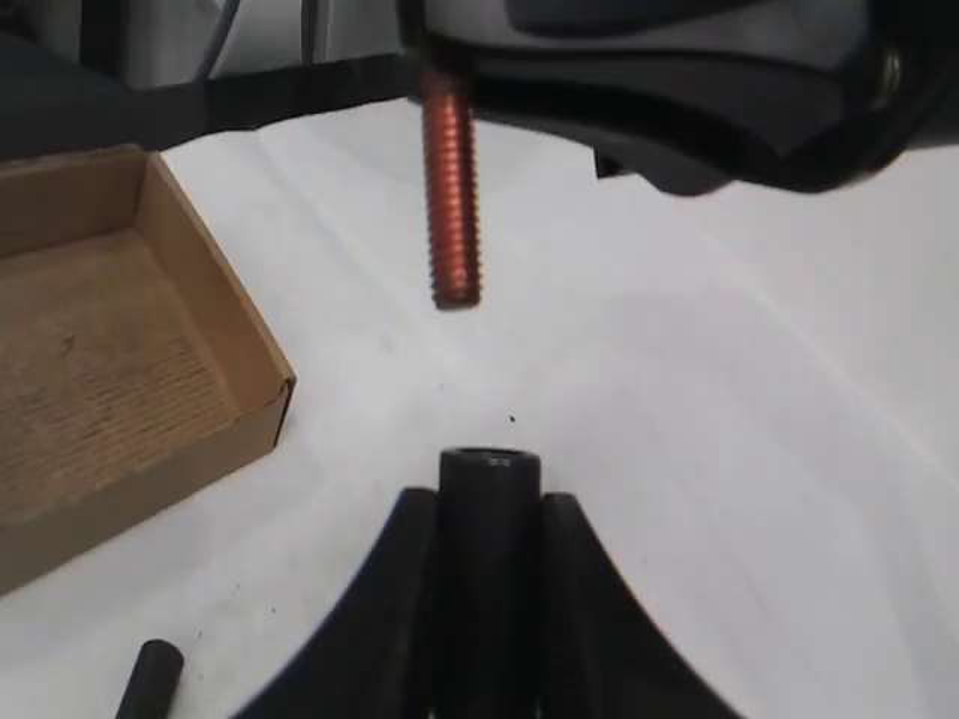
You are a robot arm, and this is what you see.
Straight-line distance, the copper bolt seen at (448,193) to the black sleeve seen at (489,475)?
My estimate is 1.7 in.
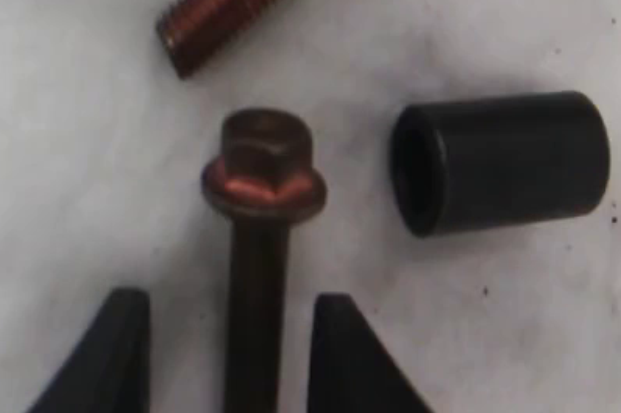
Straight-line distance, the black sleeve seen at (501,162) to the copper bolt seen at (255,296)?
My estimate is 1.6 in.
